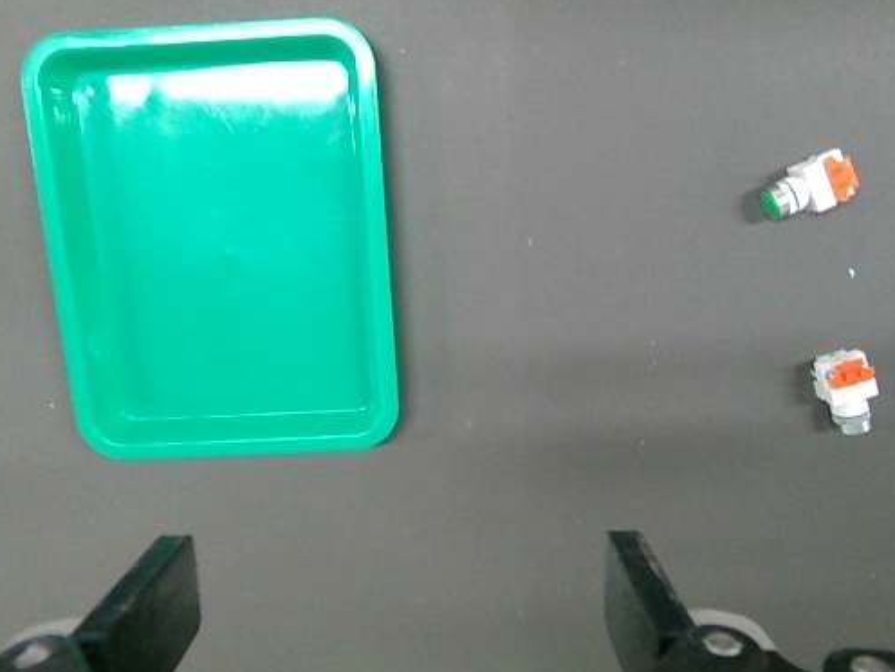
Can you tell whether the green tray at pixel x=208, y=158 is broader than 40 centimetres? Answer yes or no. no
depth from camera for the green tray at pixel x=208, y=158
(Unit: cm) Approximately 55.0 centimetres.
